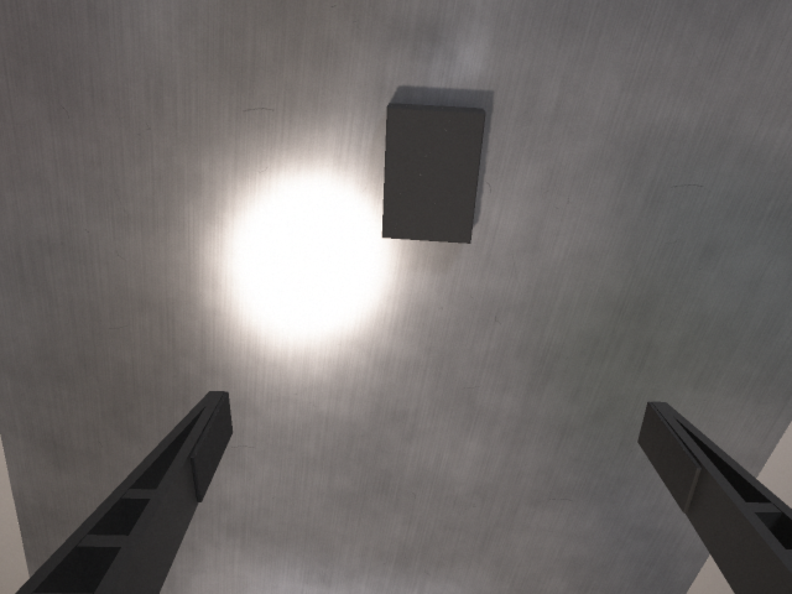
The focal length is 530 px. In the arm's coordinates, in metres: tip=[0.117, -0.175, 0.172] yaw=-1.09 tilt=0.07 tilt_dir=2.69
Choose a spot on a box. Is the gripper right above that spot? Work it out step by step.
Box: at (431, 172)
Where the gripper would land: (432, 177)
Error right in the image ≈ 0.000 m
Error up in the image ≈ 0.002 m
Image right, in the arm's axes = (cos(yaw), sin(yaw)) = (cos(-1.09), sin(-1.09)) = (0.462, -0.887)
Image up, in the arm's axes = (-sin(yaw), cos(yaw)) = (0.887, 0.462)
Move = error right × image right + error up × image up = 0.000 × (0.462, -0.887) + 0.002 × (0.887, 0.462) = (0.002, 0.001) m
Goal = tip + move = (0.117, -0.175) + (0.002, 0.001) = (0.119, -0.174) m
Distance to move = √(0.002² + 0.001²) = 0.002 m
Lined up (within 0.02 m)? 0.002 < 0.02, so yes
